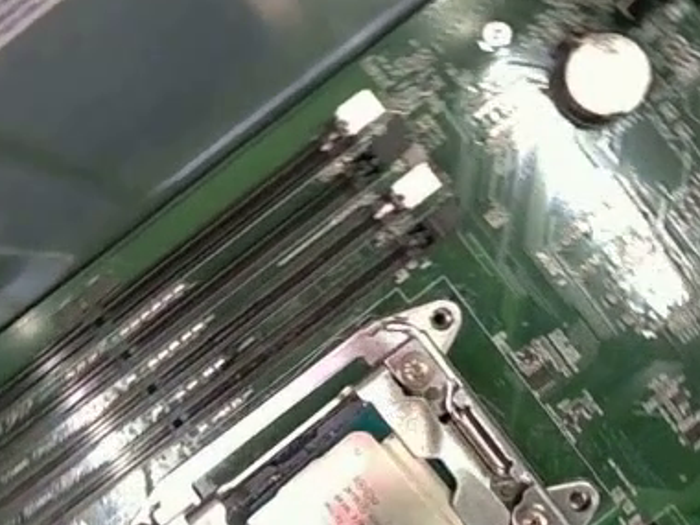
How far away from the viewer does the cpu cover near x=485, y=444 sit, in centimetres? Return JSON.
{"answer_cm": 17.3}
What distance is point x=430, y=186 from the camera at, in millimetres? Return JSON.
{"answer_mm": 161}
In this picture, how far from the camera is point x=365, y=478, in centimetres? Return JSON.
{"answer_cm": 17.0}
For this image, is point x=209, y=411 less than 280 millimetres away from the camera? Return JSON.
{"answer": true}
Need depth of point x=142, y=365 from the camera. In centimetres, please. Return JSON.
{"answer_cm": 17.5}
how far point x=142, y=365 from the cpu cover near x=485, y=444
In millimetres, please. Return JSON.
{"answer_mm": 84}
